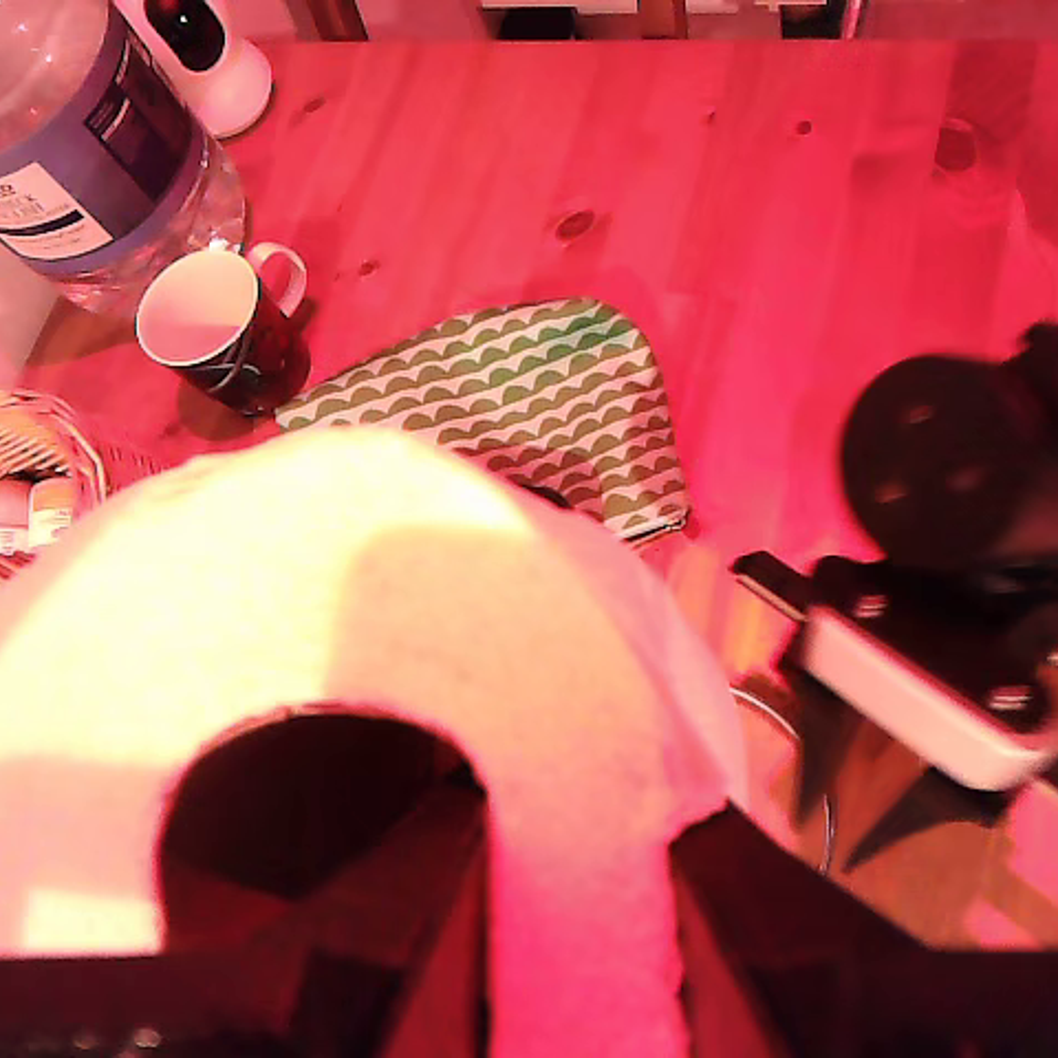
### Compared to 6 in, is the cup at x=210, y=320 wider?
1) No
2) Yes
1

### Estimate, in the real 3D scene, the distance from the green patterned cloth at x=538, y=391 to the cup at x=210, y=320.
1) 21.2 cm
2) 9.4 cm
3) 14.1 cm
1

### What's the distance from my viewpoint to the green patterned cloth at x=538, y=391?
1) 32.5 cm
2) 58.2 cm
2

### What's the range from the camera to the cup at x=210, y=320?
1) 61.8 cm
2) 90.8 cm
1

